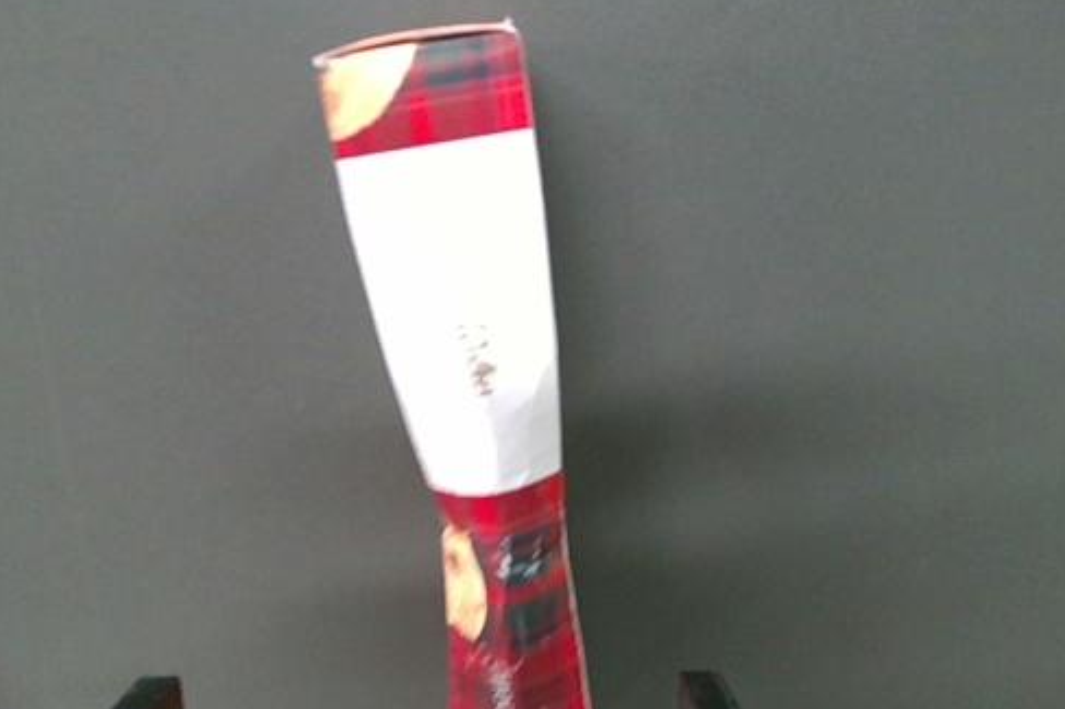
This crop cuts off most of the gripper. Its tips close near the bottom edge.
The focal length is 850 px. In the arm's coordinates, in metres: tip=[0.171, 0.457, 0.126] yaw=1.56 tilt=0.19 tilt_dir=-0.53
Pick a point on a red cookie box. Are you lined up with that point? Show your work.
Red cookie box: at (448, 286)
Spot straight below the gripper: (447, 582)
Error right in the picture ≈ 0.002 m
Error up in the picture ≈ 0.069 m
Picture right, in the arm's axes = (cos(yaw), sin(yaw)) = (cos(1.56), sin(1.56)) = (0.011, 1.000)
Picture up, in the arm's axes = (-sin(yaw), cos(yaw)) = (-1.000, 0.011)
Move = error right × picture right + error up × picture up = 0.002 × (0.011, 1.000) + 0.069 × (-1.000, 0.011) = (-0.069, 0.003) m
New position = tip + move = (0.171, 0.457) + (-0.069, 0.003) = (0.102, 0.460) m
Length of the move = √((-0.069)² + 0.003²) = 0.069 m
Lined up (within 0.02 m)? 0.069 ≥ 0.02, so no
